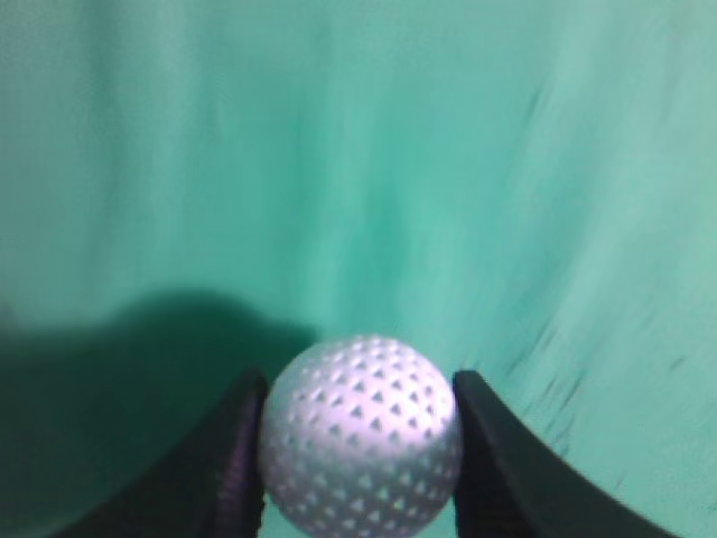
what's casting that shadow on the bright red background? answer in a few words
the background is green, not red
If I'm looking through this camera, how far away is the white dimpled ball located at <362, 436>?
9.2 cm.
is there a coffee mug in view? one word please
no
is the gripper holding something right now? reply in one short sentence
yes, it has a round object between its fingers.
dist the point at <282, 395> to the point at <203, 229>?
8.2 cm.
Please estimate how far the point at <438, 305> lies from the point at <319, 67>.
8.1 cm.
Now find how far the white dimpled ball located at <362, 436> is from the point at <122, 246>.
11.1 cm.
